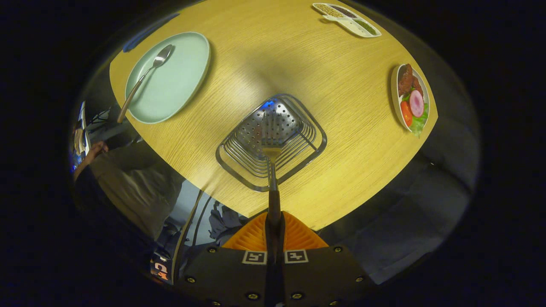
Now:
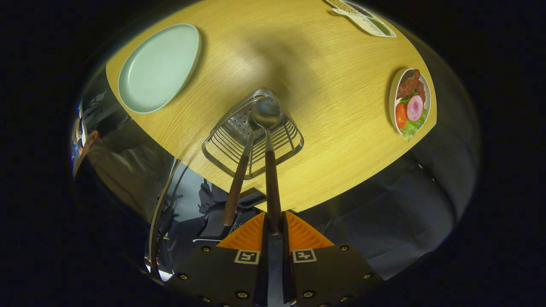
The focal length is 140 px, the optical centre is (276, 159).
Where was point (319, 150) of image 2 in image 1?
[336, 160]
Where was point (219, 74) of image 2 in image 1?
[229, 85]
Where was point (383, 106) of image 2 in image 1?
[389, 107]
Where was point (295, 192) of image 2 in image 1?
[314, 208]
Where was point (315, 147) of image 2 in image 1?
[331, 157]
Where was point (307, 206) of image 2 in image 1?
[326, 223]
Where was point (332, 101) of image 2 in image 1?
[341, 106]
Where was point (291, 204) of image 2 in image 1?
[310, 223]
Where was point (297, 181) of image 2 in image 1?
[316, 195]
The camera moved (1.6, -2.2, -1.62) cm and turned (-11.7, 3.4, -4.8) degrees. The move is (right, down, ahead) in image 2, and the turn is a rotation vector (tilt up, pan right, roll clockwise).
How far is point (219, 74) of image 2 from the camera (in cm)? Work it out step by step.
In image 1: (229, 85)
Lens distortion: too large to triangulate
Depth by eye ≈ 16.0 cm
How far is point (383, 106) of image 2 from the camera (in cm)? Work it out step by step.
In image 1: (389, 107)
Lens distortion: too large to triangulate
Depth by eye ≈ 20.9 cm
